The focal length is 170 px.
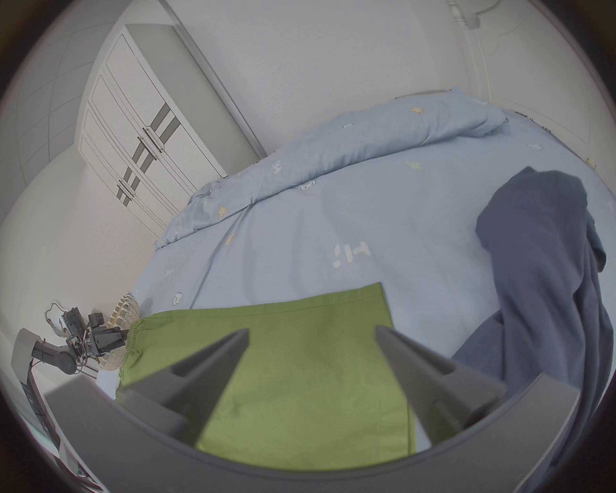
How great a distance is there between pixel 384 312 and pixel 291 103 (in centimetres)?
145.5

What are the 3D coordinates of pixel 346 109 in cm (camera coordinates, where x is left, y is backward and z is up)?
(-29.3, -100.2, 101.5)

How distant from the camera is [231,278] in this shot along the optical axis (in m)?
0.280

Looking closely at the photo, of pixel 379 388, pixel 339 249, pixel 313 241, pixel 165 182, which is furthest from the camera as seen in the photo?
pixel 165 182

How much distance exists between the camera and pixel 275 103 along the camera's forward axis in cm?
102.3

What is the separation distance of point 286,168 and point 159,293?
0.539 m

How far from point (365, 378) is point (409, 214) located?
0.197 meters

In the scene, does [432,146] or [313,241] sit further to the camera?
[432,146]

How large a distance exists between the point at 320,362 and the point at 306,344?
0.072 feet

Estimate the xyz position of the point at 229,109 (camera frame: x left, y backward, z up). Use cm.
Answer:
(63.4, -103.4, 111.7)

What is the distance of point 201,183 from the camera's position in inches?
41.46

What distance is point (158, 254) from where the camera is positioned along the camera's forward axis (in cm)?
75.6

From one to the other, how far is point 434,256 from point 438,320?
0.069m

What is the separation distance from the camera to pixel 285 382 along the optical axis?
0.415 ft

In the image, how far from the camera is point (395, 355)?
7.0 cm

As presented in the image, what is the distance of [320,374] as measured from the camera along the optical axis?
124mm

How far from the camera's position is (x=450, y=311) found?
112 millimetres

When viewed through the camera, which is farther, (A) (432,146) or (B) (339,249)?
(A) (432,146)

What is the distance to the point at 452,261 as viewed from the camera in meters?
0.137

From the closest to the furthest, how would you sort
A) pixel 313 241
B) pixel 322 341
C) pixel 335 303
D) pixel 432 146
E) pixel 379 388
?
pixel 379 388
pixel 322 341
pixel 335 303
pixel 313 241
pixel 432 146

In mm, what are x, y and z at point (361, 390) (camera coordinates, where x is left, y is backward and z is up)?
(-43, -103, -113)

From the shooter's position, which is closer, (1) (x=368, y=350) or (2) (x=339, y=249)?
(1) (x=368, y=350)

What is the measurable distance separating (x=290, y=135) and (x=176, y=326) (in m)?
1.451
